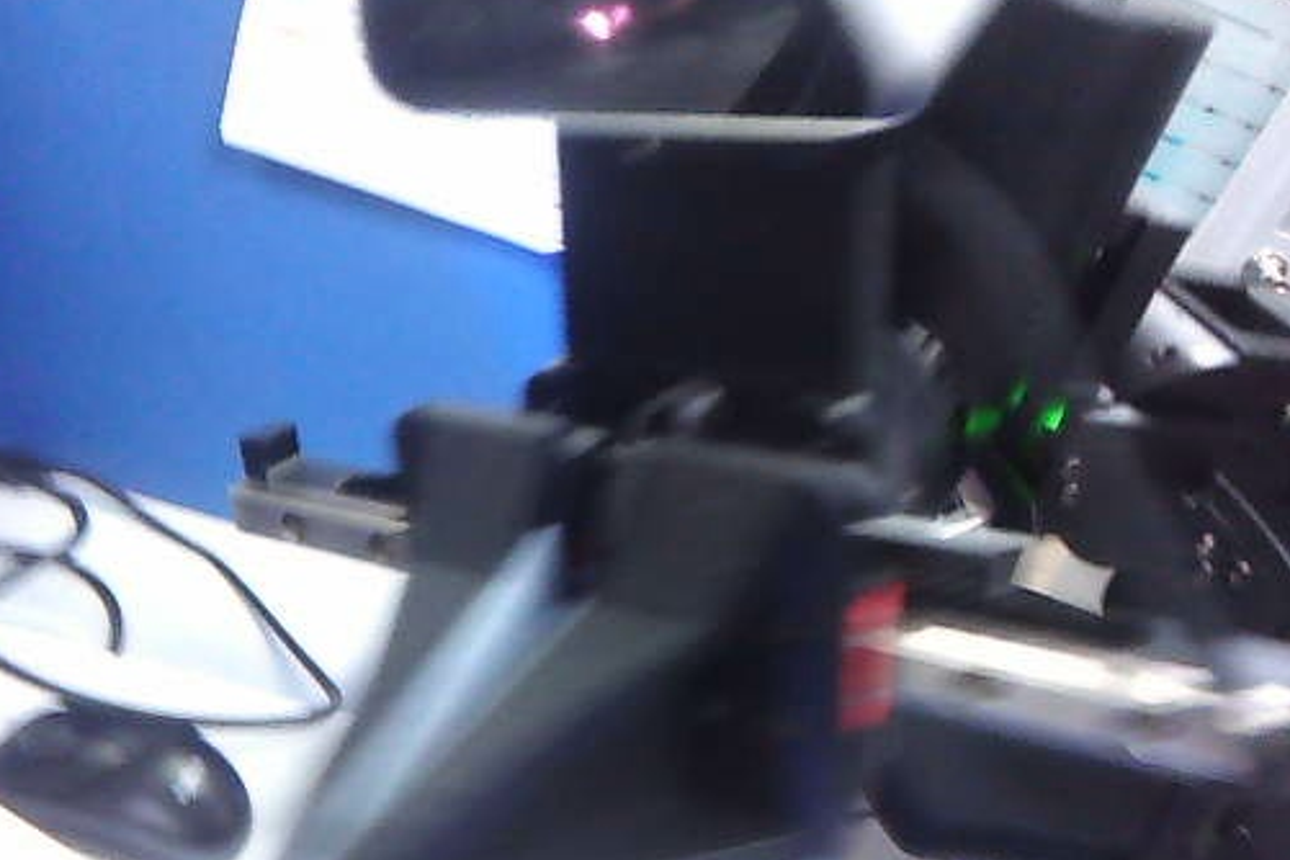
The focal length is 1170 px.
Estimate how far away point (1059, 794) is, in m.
1.290
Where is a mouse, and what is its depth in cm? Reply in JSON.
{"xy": [119, 789], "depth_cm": 45.4}
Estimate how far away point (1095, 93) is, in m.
0.191
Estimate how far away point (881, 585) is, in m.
0.151
